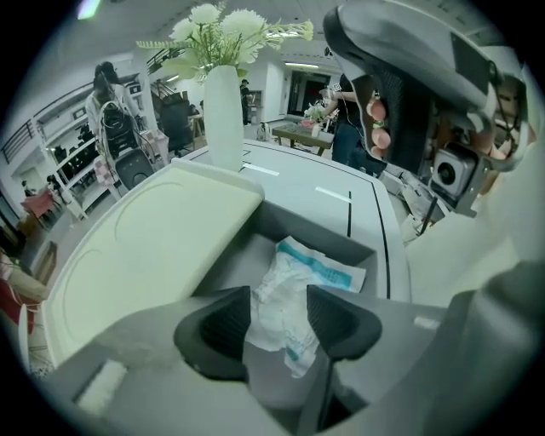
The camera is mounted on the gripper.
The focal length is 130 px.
Prompt: Can you tell if point <313, 180> is closer to the camera than point <224, 106>? Yes or no?
Response: no

Prompt: Can you tell if point <337, 212> is closer to the camera than point <176, 117>? Yes or no?
Response: yes

Prompt: Can you tell if point <388, 280> is closer to the camera than point <333, 208>? Yes or no?
Response: yes

Prompt: Estimate how far from the lens point <316, 217> is. Report lengths in cm. Digits only.
Response: 21.5

